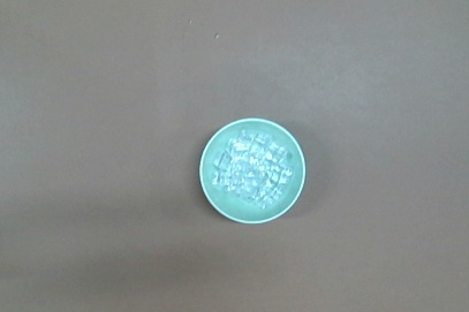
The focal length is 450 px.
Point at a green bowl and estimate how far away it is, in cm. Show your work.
Pixel: (237, 210)
Endpoints: (199, 170), (304, 170)
Span in pixels = 304 - 199 = 105 px
Actual span ≈ 13.6 cm
Depth = focal length × actual span / span in pixels = 450 × 13.6 / 105 = 58.3 cm
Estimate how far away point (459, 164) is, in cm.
62.4
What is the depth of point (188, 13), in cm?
59.3
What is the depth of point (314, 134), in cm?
61.6
